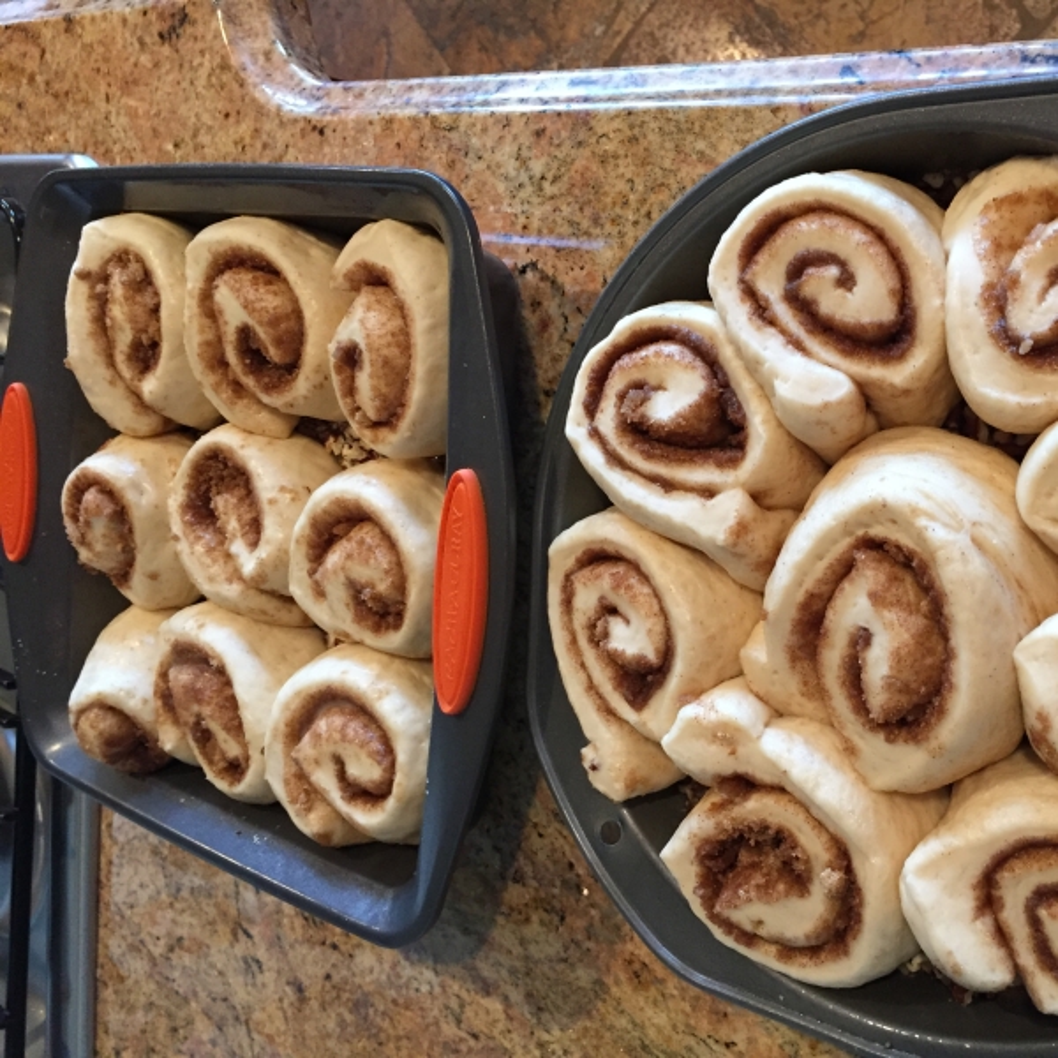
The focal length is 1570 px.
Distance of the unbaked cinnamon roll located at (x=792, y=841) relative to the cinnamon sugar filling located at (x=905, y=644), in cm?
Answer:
That's roughly 7.8 cm.
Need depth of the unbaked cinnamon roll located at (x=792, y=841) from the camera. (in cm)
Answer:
The depth is 48.5 cm.
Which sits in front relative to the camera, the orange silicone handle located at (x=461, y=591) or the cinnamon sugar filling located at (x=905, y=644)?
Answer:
Closer: the cinnamon sugar filling
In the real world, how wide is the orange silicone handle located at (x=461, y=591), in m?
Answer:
I'd put it at 0.018 m.
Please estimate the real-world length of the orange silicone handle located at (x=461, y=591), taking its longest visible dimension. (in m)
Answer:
around 0.084 m
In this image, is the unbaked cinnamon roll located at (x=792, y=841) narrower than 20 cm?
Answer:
Yes.
